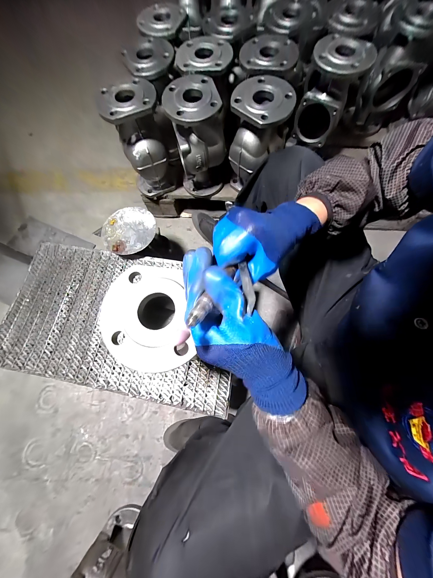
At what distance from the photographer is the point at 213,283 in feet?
0.56

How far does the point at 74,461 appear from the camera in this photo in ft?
2.06

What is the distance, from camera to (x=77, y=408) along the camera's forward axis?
2.199 ft

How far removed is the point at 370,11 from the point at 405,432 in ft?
3.40

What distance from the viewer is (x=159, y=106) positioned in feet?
2.04

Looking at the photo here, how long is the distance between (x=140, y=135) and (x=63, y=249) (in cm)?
42.9

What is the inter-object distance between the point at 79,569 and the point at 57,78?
1.67 m

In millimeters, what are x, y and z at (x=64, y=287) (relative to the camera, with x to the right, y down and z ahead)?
(-469, -4, 591)

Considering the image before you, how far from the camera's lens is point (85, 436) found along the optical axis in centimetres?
64.7

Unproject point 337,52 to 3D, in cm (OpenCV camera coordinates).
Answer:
(31.5, -61.9, 49.9)

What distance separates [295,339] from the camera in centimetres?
47.8

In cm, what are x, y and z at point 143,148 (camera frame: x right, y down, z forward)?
(-22.0, -42.1, 57.2)

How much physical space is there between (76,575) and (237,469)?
1.722 ft

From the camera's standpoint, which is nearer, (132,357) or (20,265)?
(132,357)

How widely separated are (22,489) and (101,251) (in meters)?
0.80

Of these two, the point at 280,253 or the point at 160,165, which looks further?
the point at 160,165

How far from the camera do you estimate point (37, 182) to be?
95.8 centimetres

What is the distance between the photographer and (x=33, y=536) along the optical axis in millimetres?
574

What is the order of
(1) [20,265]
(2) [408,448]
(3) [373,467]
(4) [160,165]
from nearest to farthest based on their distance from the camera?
(2) [408,448], (3) [373,467], (4) [160,165], (1) [20,265]

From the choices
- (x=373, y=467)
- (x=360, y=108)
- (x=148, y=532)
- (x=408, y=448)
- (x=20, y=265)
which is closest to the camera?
(x=408, y=448)

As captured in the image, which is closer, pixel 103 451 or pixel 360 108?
pixel 103 451

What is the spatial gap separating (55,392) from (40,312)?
1.096 ft

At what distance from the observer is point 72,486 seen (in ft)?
1.99
